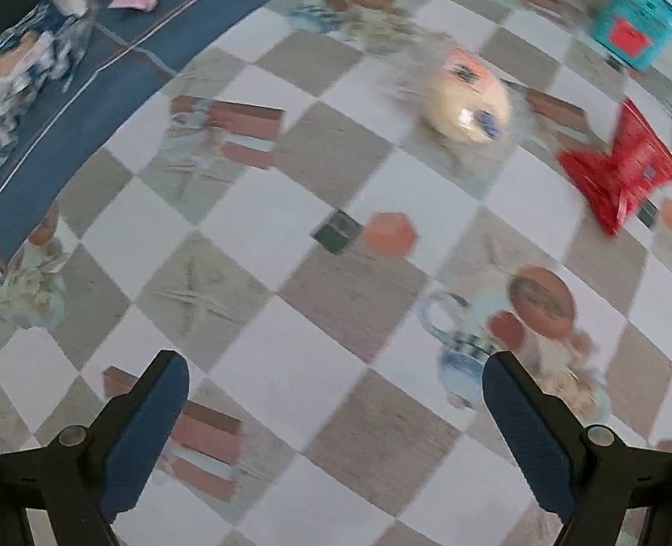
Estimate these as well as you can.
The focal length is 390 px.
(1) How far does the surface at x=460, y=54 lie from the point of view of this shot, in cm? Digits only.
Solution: 21.1
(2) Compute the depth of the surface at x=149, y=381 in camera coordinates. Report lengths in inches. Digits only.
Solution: 3.5
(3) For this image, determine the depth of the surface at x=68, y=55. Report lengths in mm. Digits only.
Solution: 250
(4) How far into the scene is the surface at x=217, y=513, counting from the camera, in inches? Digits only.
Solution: 7.2
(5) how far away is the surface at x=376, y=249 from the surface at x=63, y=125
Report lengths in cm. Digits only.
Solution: 28.1
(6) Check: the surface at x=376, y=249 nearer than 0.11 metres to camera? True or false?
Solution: false
